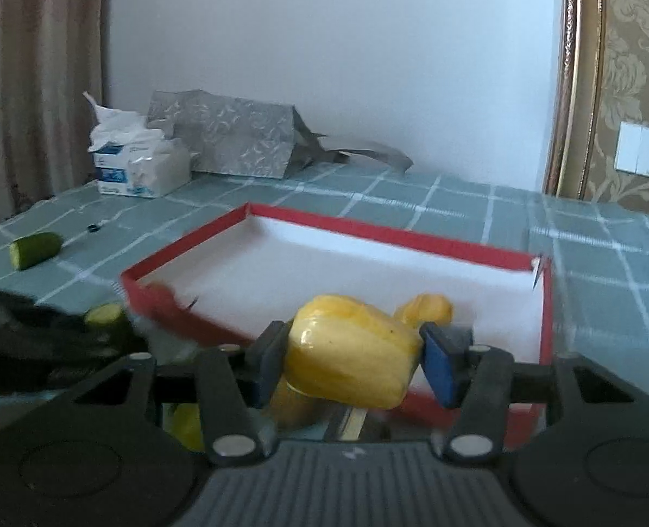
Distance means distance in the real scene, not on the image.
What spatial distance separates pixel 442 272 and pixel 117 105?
1.166 m

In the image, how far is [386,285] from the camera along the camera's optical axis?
35.1cm

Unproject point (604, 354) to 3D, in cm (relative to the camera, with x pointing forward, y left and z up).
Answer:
(25.9, -21.8, -7.7)

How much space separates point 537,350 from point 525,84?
619 mm

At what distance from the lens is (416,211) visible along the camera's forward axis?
0.511 metres

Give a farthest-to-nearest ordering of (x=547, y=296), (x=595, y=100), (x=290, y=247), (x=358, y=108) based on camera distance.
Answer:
(x=358, y=108) > (x=595, y=100) > (x=290, y=247) > (x=547, y=296)

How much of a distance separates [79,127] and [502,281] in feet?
4.008

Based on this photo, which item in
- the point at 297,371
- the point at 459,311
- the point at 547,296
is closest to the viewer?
the point at 297,371

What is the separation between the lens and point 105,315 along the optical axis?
25.4 cm

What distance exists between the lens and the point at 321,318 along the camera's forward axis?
0.408ft

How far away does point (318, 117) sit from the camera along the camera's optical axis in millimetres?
862

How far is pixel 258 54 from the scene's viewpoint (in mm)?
851

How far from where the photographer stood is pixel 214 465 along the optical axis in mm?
56

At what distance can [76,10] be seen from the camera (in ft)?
2.845

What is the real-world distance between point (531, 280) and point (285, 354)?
28.7 centimetres

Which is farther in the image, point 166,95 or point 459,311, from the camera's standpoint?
point 166,95

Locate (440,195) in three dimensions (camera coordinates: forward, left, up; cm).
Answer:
(57.1, -16.9, 9.8)

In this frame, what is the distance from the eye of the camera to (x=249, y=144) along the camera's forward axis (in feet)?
1.997

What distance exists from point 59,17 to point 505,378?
1279 mm

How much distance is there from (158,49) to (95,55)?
0.252 metres

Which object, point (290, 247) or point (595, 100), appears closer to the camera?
point (290, 247)

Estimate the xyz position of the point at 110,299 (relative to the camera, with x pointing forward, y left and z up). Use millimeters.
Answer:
(329, 193, -36)

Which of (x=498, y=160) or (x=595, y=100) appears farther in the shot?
(x=498, y=160)
